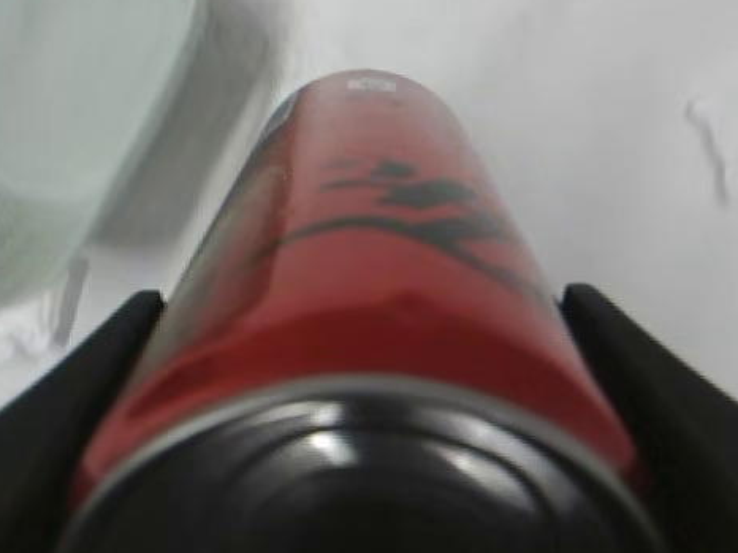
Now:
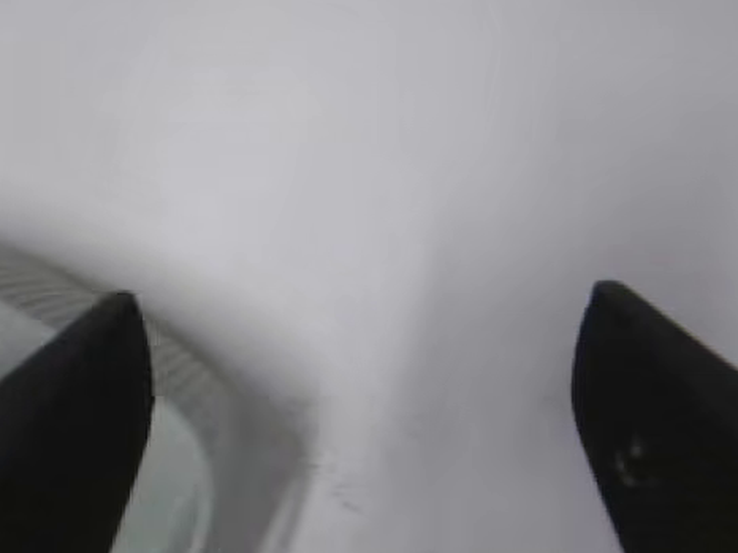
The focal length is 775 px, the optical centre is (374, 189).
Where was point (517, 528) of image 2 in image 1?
[483, 111]
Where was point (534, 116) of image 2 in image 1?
out of view
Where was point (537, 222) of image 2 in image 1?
out of view
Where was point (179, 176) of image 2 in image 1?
out of view
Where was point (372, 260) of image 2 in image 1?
out of view
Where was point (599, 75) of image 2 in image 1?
out of view
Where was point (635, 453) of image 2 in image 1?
on the gripper
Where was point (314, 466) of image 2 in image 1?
[290, 31]
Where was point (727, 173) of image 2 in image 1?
out of view
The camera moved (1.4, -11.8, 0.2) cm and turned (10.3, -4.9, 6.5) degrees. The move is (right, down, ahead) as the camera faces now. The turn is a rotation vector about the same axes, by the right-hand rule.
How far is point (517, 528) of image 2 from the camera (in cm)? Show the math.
Match in image 1: (483, 111)
Lens distortion: small
Corrected for the turn = (483, 111) rotated by (-10.3, 4.9, -6.5) degrees = (549, 235)
Parallax in y = 235 - 528 = -293 px
Pixels from centre = 235 - 189 = 46 px
Depth = (focal length * move down - pixels from centre * move ahead) / parallax = (775 * (-11.8) - 46 * 0.2) / (-293) = (-9145 - 9.2) / (-293) = -9154.2 / (-293) = 31.2 cm
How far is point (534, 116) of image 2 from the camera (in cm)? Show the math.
Match in image 1: out of view, so can't triangulate
Estimated depth: about 31.5 cm
